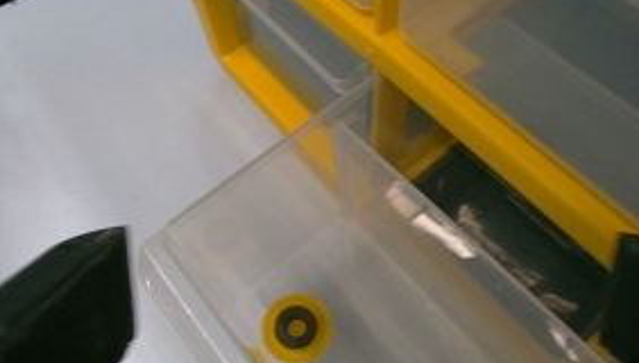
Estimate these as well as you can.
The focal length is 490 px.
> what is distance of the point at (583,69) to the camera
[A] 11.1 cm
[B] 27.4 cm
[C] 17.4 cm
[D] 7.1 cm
A
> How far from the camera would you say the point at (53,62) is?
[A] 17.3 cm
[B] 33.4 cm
B
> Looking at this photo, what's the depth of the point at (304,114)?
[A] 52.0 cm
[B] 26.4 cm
B
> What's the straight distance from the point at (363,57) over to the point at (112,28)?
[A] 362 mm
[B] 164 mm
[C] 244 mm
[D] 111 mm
C
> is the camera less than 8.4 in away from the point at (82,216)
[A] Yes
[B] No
B
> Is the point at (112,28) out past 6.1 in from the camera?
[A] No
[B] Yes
B
